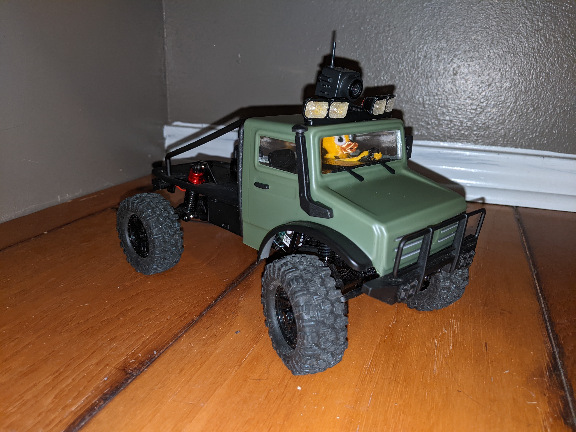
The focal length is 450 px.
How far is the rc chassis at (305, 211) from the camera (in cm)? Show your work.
Edges: (135, 269), (404, 124)
Physical size ≈ 21.1 cm
Size in pixels = √((404 − 135)² + (269 − 124)²) = 306 px
Depth = focal length × physical size / size in pixels = 450 × 21.1 / 306 = 31.0 cm
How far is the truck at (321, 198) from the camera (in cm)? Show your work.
Edges: (134, 269), (402, 120)
Physical size ≈ 21.2 cm
Size in pixels = √((402 − 134)² + (269 − 120)²) = 307 px
Depth = focal length × physical size / size in pixels = 450 × 21.2 / 307 = 31.1 cm
